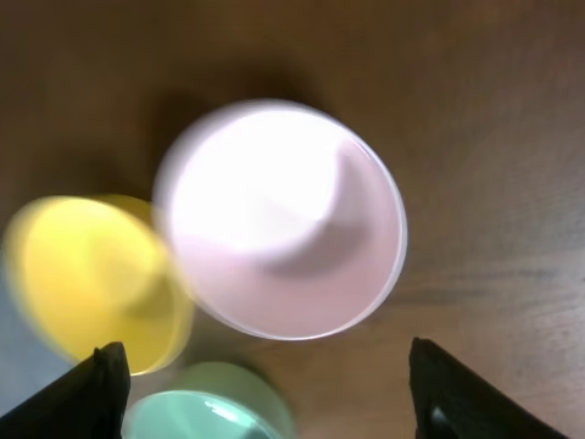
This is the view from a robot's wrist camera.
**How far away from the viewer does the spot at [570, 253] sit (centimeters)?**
22.3 cm

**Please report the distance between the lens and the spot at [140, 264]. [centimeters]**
28.2 cm

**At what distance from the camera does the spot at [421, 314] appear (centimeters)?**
25.1 cm

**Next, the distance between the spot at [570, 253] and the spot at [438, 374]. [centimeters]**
18.5 cm

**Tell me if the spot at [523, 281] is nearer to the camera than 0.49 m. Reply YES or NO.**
YES

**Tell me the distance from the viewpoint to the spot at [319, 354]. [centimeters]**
27.6 cm

